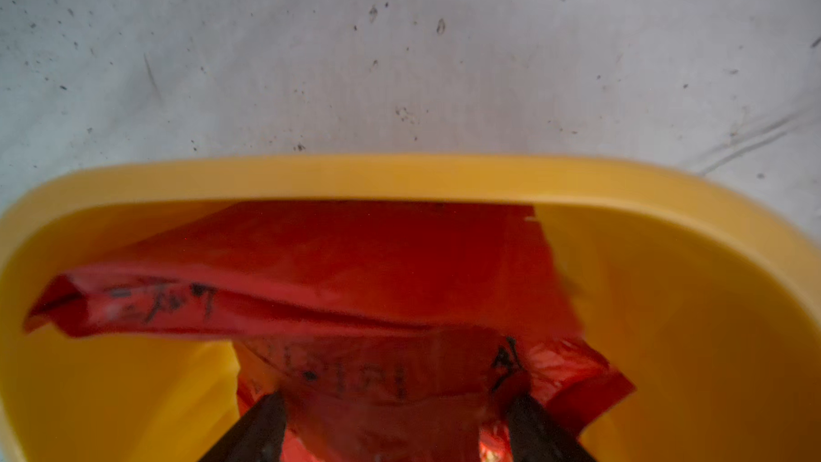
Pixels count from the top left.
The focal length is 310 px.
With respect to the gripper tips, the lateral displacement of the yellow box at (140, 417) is 7.9 cm to the left.
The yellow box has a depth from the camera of 9.2 cm.
